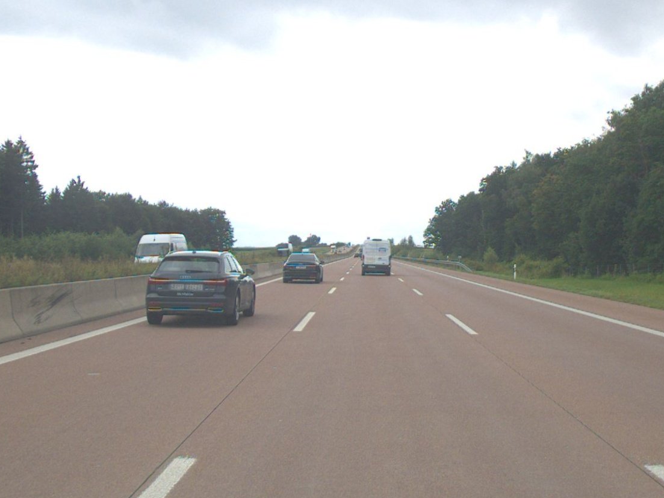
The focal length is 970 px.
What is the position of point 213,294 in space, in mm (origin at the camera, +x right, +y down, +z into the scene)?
(-2100, 764, 17455)

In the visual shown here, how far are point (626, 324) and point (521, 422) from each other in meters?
14.0

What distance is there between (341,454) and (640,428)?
299cm

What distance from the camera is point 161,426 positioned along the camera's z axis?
344 inches

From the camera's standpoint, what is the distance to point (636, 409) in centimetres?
972

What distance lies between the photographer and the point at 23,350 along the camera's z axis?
15.2m

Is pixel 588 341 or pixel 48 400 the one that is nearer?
pixel 48 400

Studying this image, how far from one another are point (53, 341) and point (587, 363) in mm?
8786

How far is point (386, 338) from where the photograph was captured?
58.9 feet

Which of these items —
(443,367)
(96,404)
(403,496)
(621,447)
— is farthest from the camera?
(443,367)

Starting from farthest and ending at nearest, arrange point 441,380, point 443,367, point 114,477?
point 443,367, point 441,380, point 114,477

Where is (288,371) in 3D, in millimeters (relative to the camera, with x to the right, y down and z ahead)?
(-557, 1519, 12665)

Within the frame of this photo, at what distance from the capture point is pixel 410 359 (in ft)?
47.2

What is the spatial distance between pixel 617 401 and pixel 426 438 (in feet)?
9.93

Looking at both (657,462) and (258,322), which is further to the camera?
(258,322)

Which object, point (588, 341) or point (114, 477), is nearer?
point (114, 477)

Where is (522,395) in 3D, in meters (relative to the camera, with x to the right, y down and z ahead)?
(2.10, 1.54, 10.62)

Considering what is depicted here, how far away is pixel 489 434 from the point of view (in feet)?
27.6

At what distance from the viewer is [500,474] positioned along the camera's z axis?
269 inches

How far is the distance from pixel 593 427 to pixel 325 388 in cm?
344

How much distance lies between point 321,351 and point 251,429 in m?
6.71

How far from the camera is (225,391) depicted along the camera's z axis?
430 inches

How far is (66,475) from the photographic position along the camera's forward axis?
22.4 ft
